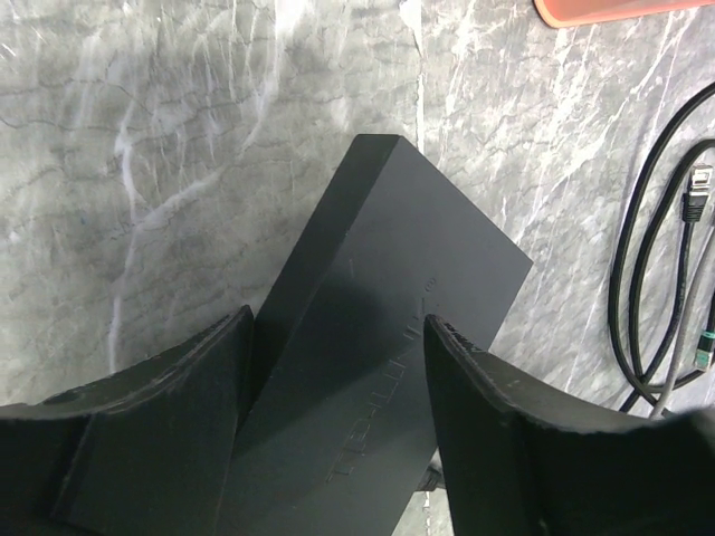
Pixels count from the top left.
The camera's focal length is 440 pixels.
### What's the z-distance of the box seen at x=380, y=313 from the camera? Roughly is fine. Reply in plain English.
The camera sees the box seen at x=380, y=313 at a depth of 154mm.

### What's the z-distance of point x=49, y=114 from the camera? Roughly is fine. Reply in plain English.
The camera sees point x=49, y=114 at a depth of 108mm.

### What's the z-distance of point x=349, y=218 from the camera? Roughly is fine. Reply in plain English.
The camera sees point x=349, y=218 at a depth of 140mm.

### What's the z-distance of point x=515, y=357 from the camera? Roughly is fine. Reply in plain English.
The camera sees point x=515, y=357 at a depth of 259mm.

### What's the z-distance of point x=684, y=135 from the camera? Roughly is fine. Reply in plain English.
The camera sees point x=684, y=135 at a depth of 311mm.

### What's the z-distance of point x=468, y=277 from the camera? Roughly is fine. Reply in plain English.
The camera sees point x=468, y=277 at a depth of 175mm.

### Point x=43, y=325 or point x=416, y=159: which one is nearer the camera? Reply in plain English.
Of point x=43, y=325 and point x=416, y=159, the one in front from the camera's view is point x=43, y=325.

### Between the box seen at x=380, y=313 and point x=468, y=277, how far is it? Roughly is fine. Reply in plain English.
distance from point x=468, y=277 to the box seen at x=380, y=313 is roughly 44mm

